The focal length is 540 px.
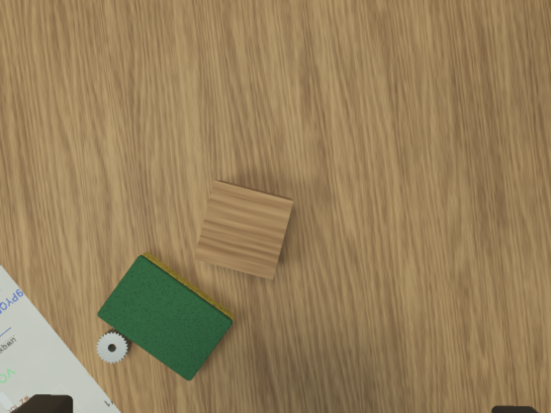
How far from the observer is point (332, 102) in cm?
42.9

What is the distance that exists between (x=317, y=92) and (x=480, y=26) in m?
0.141

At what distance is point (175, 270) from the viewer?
17.09 inches

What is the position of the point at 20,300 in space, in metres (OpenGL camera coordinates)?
(-0.206, -0.076, -0.434)

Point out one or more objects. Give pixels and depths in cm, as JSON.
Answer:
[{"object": "sponge", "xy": [166, 315], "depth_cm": 41.1}, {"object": "gear", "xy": [112, 350], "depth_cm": 42.7}, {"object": "cube", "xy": [243, 229], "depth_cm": 37.6}]

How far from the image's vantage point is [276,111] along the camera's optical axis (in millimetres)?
429

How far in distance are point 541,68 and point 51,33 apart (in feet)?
1.290

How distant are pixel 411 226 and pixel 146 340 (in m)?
0.225

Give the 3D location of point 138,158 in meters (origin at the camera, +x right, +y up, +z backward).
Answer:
(-0.110, 0.039, -0.429)

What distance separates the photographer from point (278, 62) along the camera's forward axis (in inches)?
16.81

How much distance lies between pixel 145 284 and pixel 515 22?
1.172ft

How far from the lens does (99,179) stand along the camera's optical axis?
430 millimetres

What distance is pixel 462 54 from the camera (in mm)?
428

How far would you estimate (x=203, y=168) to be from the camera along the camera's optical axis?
43.0 cm

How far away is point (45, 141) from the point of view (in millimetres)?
428
